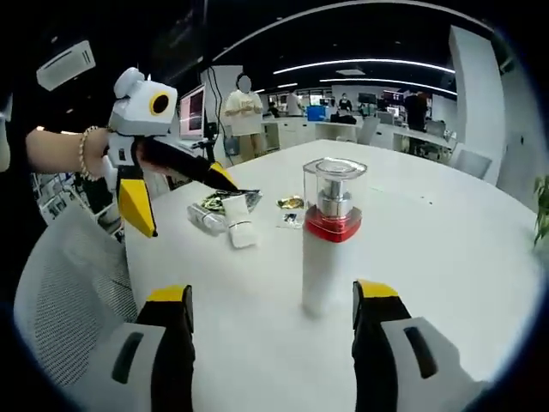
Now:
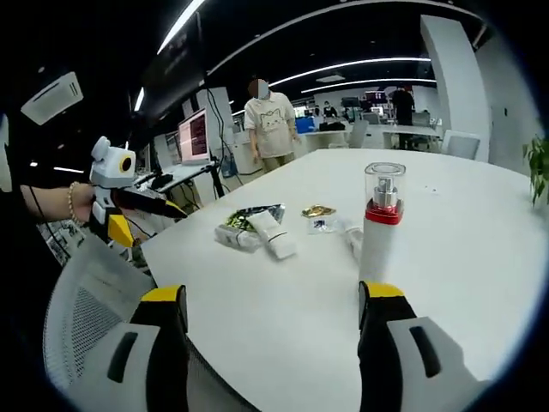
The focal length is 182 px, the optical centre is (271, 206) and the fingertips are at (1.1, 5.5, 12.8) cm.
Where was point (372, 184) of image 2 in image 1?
[316, 184]
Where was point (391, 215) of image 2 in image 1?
[335, 230]
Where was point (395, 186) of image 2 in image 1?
[349, 192]
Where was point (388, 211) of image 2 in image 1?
[332, 223]
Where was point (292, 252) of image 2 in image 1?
[251, 243]
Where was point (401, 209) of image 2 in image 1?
[356, 219]
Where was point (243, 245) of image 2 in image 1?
[208, 227]
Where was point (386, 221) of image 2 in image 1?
[327, 235]
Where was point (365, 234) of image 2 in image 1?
[305, 244]
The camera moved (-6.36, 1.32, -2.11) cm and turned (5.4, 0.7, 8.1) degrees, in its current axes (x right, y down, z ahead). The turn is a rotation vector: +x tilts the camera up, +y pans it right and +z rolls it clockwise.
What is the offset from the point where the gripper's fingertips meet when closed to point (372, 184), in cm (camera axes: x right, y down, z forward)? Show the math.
Same point in image 1: (316, 184)
Lens distortion: too large to triangulate
Depth ~ 14.8 cm
Right of the camera ~ 9.3 cm
Down from the camera ~ -2.1 cm
Offset = (right, down, depth) - fingertips = (9.3, -2.1, 14.8) - (1.1, 5.5, 12.8) = (8.2, -7.6, 2.0) cm
If I closed now, would that point be between the fingertips? no
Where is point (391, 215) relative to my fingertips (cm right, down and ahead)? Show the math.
Same point in image 1: (335, 230)
Lens distortion: too large to triangulate
Depth ~ 13.8 cm
Right of the camera ~ 10.8 cm
Down from the camera ~ 0.9 cm
Offset = (right, down, depth) - fingertips = (10.8, 0.9, 13.8) - (1.1, 5.5, 12.8) = (9.7, -4.6, 1.0) cm
If I closed now, would that point be between the fingertips? no
